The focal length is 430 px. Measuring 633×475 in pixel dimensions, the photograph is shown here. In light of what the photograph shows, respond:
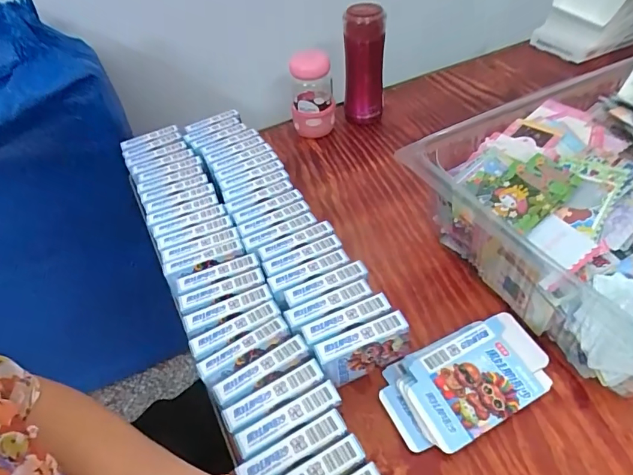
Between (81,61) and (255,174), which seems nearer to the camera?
(255,174)

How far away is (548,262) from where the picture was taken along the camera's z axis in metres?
0.379

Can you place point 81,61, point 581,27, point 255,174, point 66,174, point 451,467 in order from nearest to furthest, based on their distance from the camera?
point 451,467, point 255,174, point 81,61, point 66,174, point 581,27

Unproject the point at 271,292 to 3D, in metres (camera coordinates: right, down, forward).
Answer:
(-0.047, 0.058, 0.447)

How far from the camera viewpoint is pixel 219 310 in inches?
17.14

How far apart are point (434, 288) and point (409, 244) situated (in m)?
0.073

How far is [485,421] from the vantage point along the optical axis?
39.0cm

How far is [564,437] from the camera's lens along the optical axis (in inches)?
15.10

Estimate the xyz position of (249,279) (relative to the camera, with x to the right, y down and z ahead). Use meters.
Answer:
(-0.072, 0.046, 0.461)

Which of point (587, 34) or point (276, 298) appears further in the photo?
point (587, 34)

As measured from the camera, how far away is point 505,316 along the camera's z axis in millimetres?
457

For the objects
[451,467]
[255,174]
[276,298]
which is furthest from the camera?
[255,174]

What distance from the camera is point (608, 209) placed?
16.39 inches

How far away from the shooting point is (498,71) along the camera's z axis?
876 mm

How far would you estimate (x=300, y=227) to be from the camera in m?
0.510

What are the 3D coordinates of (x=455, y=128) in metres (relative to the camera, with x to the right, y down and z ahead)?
(0.169, -0.133, 0.519)

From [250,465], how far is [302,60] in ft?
1.801

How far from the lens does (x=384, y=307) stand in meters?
0.422

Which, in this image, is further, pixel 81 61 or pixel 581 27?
pixel 581 27

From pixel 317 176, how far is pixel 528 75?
21.73 inches

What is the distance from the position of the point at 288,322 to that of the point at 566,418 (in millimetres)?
274

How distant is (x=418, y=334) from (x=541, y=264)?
0.151 m

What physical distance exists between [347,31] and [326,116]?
151mm
